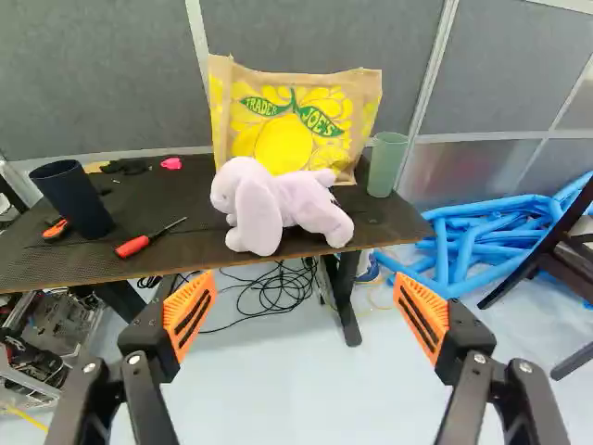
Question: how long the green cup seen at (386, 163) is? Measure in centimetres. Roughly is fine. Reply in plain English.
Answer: At its longest, the green cup seen at (386, 163) measures roughly 18 cm.

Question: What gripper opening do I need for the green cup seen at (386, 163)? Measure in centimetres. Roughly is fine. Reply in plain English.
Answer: The width across the green cup seen at (386, 163) works out to 8 cm.

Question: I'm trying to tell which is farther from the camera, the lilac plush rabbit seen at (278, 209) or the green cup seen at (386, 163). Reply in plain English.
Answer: For the lilac plush rabbit seen at (278, 209) versus the green cup seen at (386, 163), the deeper object is the green cup.

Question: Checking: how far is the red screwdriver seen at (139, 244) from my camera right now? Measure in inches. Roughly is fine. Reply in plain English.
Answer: Seen from the camera, the red screwdriver seen at (139, 244) lies at a depth of 20 in.

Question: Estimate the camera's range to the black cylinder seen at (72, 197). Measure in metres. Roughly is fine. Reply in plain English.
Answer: The black cylinder seen at (72, 197) lies at roughly 0.46 m from the camera.

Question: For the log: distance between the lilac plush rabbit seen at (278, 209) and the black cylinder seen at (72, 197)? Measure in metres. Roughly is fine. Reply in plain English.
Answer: The vector from the lilac plush rabbit seen at (278, 209) to the black cylinder seen at (72, 197) has a length of 0.44 m.

